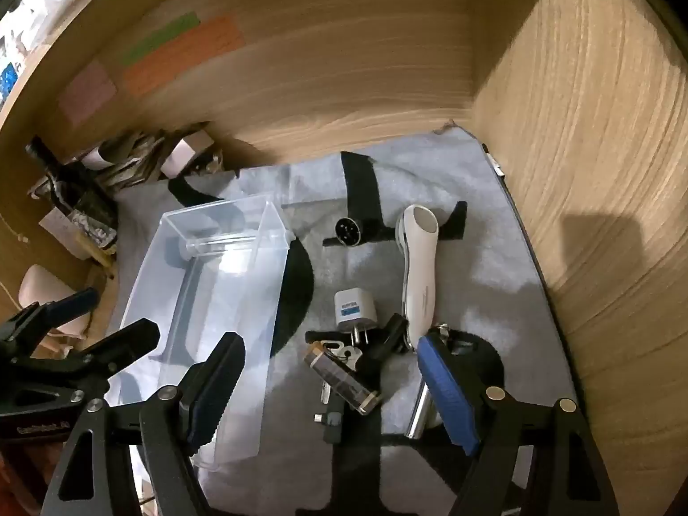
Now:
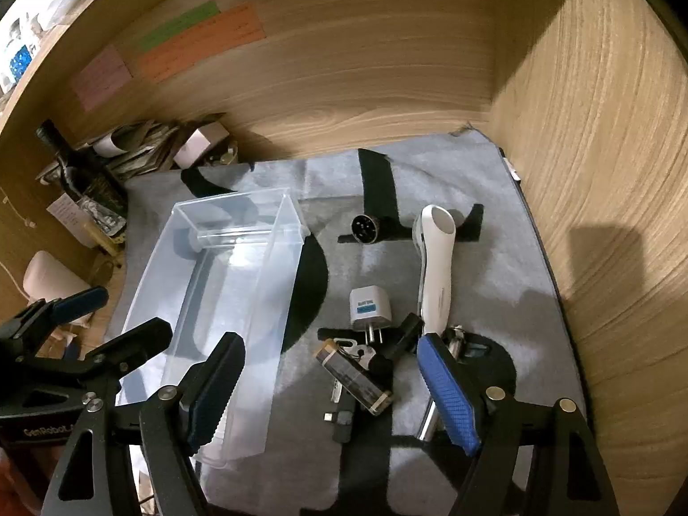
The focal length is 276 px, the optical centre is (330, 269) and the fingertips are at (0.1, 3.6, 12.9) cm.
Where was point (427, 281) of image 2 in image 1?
[411, 280]
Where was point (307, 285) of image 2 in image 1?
[293, 289]
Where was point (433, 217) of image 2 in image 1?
[415, 216]
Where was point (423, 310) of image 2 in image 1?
[407, 310]
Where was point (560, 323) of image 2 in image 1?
[548, 318]
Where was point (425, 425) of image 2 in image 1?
[413, 423]
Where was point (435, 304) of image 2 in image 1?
[419, 304]
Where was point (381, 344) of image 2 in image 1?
[367, 345]
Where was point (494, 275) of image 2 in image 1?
[480, 272]
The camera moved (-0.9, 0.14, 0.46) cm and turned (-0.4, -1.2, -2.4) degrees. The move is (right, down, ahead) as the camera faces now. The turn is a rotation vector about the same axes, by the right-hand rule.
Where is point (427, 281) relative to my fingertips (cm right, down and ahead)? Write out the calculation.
Match in image 1: (411, 280)
Lens distortion: too large to triangulate
Estimated depth ≈ 23.3 cm
Right of the camera ≈ 8.6 cm
Down from the camera ≈ 1.0 cm
From the fingertips = (right, down, depth) − fingertips = (8.6, 1.0, 23.3) − (0.1, 3.6, 12.9) = (8.5, -2.6, 10.4) cm
Between the fingers? no
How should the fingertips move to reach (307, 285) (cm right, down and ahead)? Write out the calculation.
Match in image 1: (293, 289)
Lens distortion: small
Corrected for the turn = (293, 289) rotated by (0.4, 1.2, 2.4) degrees = (298, 286)
Parallax in x = 298 − 307 = -9 px, too small to triangulate
Estimated depth ≈ 29.0 cm
Right of the camera = (x − centre x) × depth / focal length = (307 − 330) × 29.0 / 276 = -2.4 cm
Down from the camera = (y − centre y) × depth / focal length = (285 − 269) × 29.0 / 276 = 1.7 cm
From the fingertips = (right, down, depth) − fingertips = (-2.4, 1.7, 29.0) − (0.1, 3.6, 12.9) = (-2.5, -1.9, 16.1) cm
Between the fingers? no
